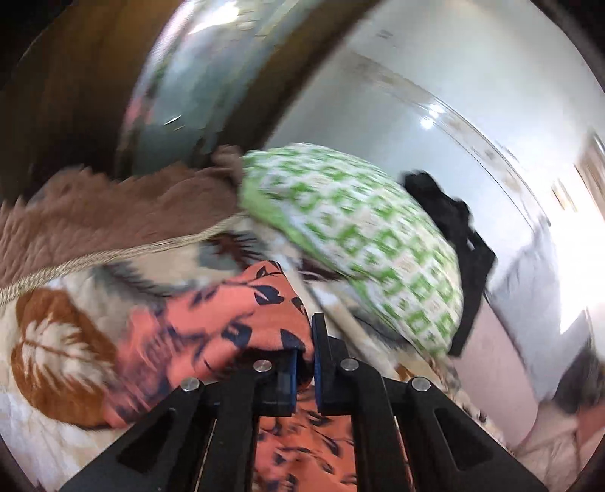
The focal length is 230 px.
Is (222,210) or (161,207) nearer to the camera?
(161,207)

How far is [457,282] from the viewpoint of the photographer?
454 millimetres

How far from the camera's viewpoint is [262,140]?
101.4cm

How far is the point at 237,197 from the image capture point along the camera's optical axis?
1.524ft

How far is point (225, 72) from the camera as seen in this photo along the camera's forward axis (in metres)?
0.575

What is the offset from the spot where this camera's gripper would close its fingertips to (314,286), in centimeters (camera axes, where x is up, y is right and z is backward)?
(-1.6, 2.4, -29.4)

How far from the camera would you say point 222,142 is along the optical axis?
85.0cm

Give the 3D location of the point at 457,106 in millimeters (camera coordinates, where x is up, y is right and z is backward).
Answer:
(608, 621, -617)

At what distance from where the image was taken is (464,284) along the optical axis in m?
0.537

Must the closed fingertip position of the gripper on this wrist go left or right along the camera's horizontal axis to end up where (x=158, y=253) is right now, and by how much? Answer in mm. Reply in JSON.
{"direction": "left", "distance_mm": 196}

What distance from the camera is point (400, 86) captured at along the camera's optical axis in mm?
718

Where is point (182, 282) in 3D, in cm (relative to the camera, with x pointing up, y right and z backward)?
(-3.0, -15.6, -27.7)

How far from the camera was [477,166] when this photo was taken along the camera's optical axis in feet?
2.092

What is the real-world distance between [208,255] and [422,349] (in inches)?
18.25

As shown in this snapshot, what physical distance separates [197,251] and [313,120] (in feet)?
3.040

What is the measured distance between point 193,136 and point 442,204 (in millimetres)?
845

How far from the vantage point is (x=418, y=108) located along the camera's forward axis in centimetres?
71.1

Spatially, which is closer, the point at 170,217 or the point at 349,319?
the point at 170,217

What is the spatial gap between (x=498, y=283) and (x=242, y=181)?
880 mm

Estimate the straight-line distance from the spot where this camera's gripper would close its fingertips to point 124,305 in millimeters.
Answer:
210

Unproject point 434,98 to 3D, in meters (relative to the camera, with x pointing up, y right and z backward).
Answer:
(0.651, 0.541, -0.660)

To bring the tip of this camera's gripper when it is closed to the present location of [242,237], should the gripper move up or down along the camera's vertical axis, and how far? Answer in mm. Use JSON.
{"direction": "up", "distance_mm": 75}

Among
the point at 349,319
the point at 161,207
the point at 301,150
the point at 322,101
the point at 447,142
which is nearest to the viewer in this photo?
the point at 161,207

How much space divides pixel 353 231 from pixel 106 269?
0.388 meters

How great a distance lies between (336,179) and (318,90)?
0.810m

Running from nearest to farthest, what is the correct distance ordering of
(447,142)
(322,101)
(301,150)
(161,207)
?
(161,207), (301,150), (447,142), (322,101)

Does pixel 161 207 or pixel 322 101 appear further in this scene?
pixel 322 101
